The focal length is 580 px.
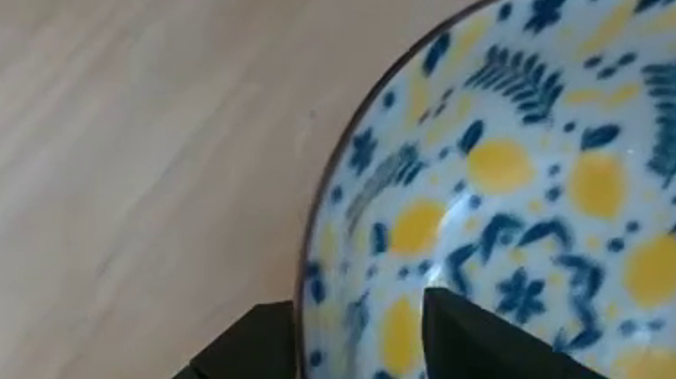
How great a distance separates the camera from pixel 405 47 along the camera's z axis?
0.558 ft

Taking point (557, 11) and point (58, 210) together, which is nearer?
point (557, 11)

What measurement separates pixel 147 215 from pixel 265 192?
3.2cm

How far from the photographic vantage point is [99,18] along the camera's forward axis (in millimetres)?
154

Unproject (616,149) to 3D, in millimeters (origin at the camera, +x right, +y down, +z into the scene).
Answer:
(63, -9, 136)

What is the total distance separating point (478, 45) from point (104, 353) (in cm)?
11.7

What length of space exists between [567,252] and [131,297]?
4.31 inches

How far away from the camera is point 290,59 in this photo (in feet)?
0.535

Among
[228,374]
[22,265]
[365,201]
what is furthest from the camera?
[22,265]

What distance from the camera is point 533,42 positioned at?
4.78 inches

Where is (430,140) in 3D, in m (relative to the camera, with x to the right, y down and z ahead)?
(0.020, -0.011, 0.128)

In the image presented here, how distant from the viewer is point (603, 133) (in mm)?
135

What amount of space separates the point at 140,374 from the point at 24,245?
4.5cm

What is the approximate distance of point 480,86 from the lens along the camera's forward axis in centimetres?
12.6

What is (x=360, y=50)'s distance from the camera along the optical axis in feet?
0.548

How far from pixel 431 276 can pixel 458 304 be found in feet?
0.120

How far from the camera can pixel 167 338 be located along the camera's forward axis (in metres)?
0.149

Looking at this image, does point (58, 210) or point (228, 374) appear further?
point (58, 210)

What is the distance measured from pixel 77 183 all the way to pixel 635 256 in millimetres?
139

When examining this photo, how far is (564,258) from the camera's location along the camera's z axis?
13.9 centimetres

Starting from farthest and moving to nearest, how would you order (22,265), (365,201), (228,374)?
(22,265) > (365,201) > (228,374)

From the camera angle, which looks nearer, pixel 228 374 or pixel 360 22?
pixel 228 374

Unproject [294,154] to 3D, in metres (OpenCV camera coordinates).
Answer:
(-0.012, -0.010, 0.161)
